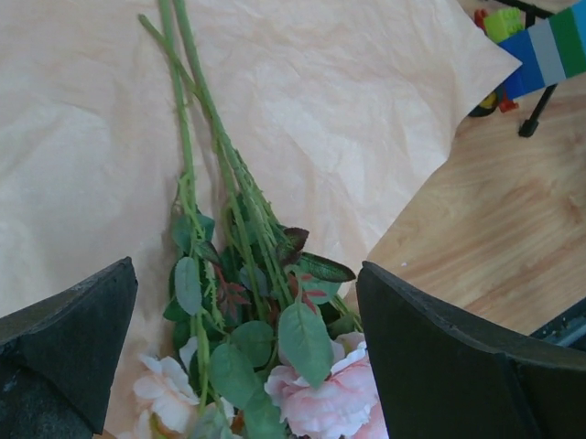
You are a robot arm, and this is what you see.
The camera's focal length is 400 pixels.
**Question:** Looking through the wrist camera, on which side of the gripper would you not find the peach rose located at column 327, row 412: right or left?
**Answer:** left

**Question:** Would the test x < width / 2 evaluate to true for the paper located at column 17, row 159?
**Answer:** yes

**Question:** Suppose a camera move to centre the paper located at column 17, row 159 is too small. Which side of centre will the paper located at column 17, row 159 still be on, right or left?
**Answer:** left

